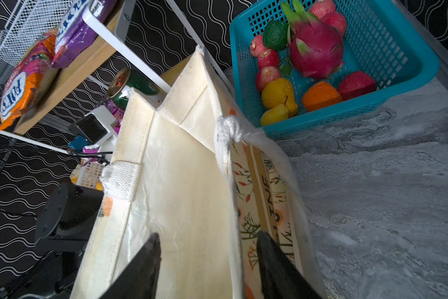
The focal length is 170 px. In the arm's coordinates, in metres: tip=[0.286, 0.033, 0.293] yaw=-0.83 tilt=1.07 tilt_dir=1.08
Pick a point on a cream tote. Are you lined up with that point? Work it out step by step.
Cream tote: at (185, 194)
Going straight down, the gripper lands at: (290, 244)
Error right in the image ~ -0.096 m
Error up in the image ~ 0.058 m
Image right, in the arm's axes = (cos(yaw), sin(yaw)) = (cos(-0.83), sin(-0.83)) = (0.675, -0.738)
Image up, in the arm's axes = (-sin(yaw), cos(yaw)) = (0.738, 0.675)
Move = error right * image right + error up * image up = -0.096 * (0.675, -0.738) + 0.058 * (0.738, 0.675) = (-0.022, 0.110) m
Goal = tip + move = (0.286, 0.033) + (-0.022, 0.110) = (0.264, 0.143) m
Length of the move = sqrt((-0.022)**2 + 0.110**2) = 0.112 m
Lined up (within 0.02 m)? 0.112 >= 0.02, so no
